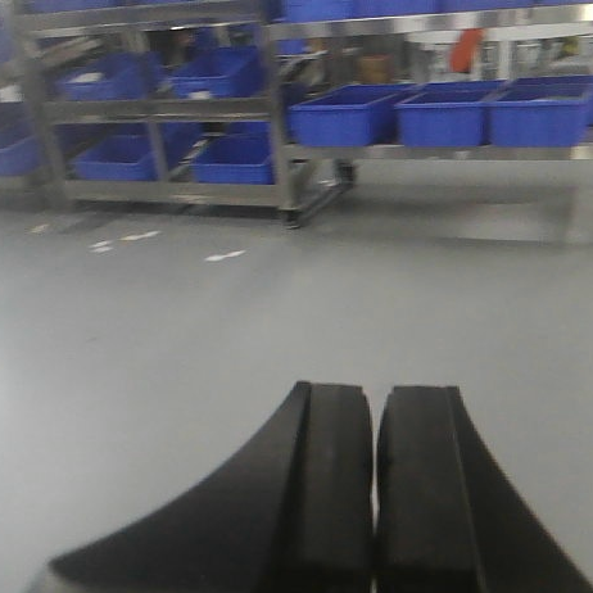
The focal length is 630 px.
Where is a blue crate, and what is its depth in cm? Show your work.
Location: (532, 116)
Endpoints: (490, 115), (588, 115)
Apparent size = 588 - 490 = 98 px
Physical size ≈ 33.9 cm
Distance from the camera = focal length · physical size / apparent size = 630 · 33.9 / 98 = 217.9 cm
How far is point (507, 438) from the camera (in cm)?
148.1
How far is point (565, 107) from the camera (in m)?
2.242
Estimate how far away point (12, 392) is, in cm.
189.0
